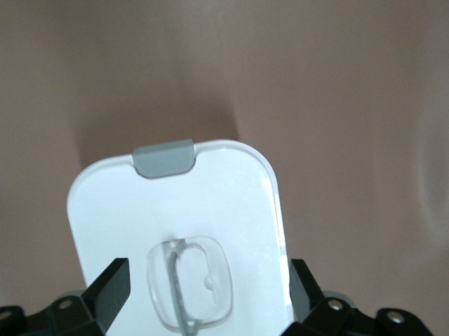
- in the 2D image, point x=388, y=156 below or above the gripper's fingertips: above
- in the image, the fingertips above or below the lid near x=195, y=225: below
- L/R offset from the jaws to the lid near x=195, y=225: left: 1.0 in
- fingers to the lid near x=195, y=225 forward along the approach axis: 5.7 in
